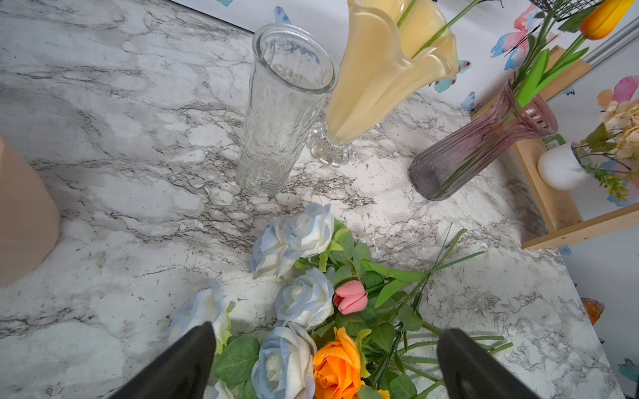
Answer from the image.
The depth at the pink bud located at 352,298 is 0.276 m.
The depth at the orange bloom located at 336,366 is 0.228 m.
Of the spot at 184,59 and the spot at 234,191, the one with the larger depth is the spot at 184,59.
The distance of the pink bud located at 352,298 from the orange bloom located at 336,366 is about 0.068 m.
The photo places the spot at 79,118 at a depth of 0.315 m.
Of the spot at 437,113 and the spot at 174,80, the more distant from the viewpoint is the spot at 437,113.
From where the picture was taken, the spot at 230,314 is about 0.285 m away.
The estimated distance from the spot at 174,80 to the spot at 230,314 is 0.342 m.
